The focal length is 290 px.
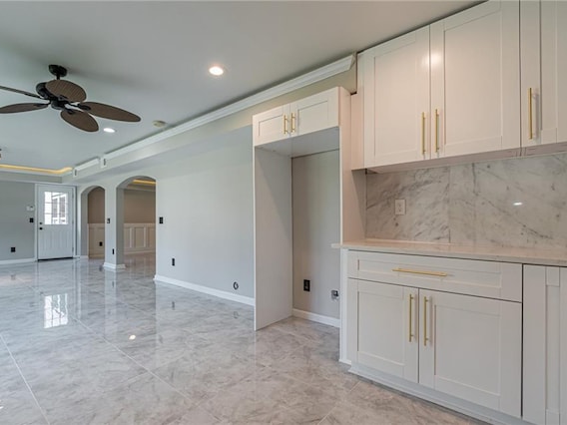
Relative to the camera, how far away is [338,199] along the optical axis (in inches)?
121

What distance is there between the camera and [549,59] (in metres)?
1.66

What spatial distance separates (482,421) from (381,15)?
100.0 inches

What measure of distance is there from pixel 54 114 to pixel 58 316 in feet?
8.18

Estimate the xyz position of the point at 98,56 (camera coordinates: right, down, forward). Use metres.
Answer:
(-1.51, -1.27, 2.31)

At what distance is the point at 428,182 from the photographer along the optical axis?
7.78 ft

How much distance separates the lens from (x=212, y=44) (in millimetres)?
2214

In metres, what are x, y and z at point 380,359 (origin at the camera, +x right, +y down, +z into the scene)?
(0.65, 0.99, 1.99)

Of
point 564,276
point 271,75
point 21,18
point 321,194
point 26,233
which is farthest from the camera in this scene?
point 26,233

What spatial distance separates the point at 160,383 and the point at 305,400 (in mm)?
1015

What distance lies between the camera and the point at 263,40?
219 cm

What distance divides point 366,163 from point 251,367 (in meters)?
1.83

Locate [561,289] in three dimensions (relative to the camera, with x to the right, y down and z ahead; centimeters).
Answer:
(135, 38, 147)

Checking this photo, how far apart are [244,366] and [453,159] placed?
217 cm

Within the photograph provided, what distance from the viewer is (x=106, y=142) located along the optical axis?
189 inches

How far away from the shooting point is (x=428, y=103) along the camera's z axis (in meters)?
2.05

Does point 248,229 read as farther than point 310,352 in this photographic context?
Yes

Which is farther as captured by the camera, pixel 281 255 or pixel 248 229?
pixel 248 229

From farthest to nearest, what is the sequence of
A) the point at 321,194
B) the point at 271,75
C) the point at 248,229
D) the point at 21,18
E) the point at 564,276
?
the point at 248,229
the point at 321,194
the point at 271,75
the point at 21,18
the point at 564,276

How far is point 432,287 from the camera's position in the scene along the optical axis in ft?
5.94

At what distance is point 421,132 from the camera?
207cm

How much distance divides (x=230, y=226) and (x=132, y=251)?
22.9ft

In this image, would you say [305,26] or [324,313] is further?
[324,313]
